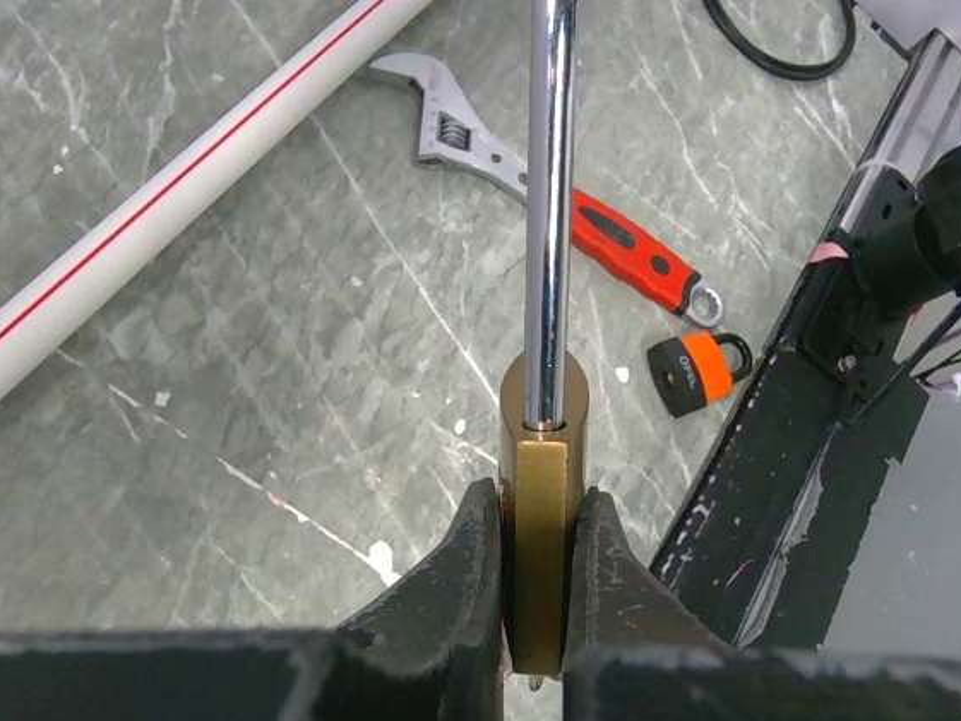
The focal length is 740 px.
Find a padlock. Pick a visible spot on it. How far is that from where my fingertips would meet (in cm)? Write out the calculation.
Where the fingertips would meet: at (553, 502), depth ≈ 14.9 cm
Padlock: at (694, 375), depth ≈ 44.0 cm
Forward = object depth - fingertip depth = 44.0 - 14.9 = 29.1 cm
Right of the fingertips ≈ 7.2 cm
Down from the fingertips ≈ -4.1 cm
Total distance = √(forward² + right² + down²) = √(29.1² + 7.2² + (-4.1)²) = 30.3 cm
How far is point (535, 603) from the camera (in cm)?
11.8
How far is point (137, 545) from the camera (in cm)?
32.5
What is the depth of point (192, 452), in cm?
34.3
